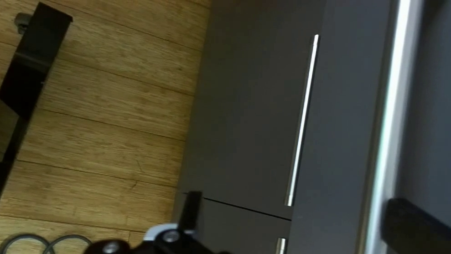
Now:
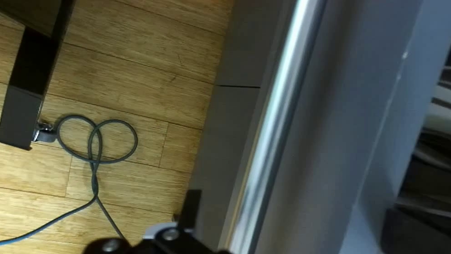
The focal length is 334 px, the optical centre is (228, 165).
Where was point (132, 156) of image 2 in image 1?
out of view
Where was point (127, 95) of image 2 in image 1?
[84, 207]
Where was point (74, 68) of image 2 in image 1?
[26, 184]
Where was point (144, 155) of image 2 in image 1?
out of view
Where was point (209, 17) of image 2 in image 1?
[167, 124]
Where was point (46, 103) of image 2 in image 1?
out of view
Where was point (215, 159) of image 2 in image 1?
out of view
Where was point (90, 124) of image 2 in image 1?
[43, 242]
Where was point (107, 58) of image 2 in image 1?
[63, 172]
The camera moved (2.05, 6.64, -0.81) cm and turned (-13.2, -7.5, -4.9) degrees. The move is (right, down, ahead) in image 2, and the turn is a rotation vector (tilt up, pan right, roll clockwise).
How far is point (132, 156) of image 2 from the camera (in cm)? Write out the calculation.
Same point in image 1: out of view, so can't triangulate
Estimated depth ≈ 95.5 cm
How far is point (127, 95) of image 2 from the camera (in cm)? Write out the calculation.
Same point in image 1: (84, 207)
Lens distortion: small
Without the rotation = (84, 207) rotated by (13.2, 7.5, 4.9) degrees = (134, 119)
Shift in y = 119 − 95 = 24 px
Pixels from centre = 119 − 165 = -46 px
Depth = (focal length × move down − pixels from centre × move ahead) ÷ shift = (334 × 6.64 − (-46) × (-0.81)) ÷ 24 = (2217.76 − 37.26) ÷ 24 = 2180.5 ÷ 24 = 90.9 cm
